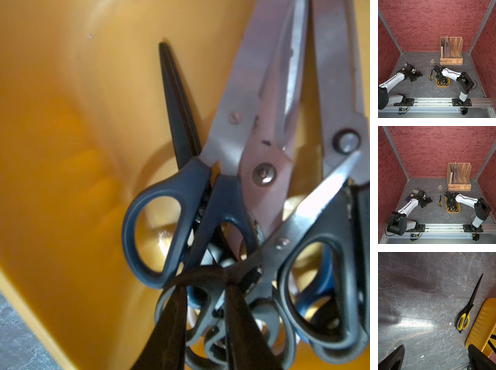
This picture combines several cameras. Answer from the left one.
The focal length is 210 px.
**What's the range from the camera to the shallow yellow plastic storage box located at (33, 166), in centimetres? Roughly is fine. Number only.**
8

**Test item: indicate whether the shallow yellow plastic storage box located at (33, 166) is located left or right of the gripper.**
left

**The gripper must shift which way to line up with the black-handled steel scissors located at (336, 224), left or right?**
right

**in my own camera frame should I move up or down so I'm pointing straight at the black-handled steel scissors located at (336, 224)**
up

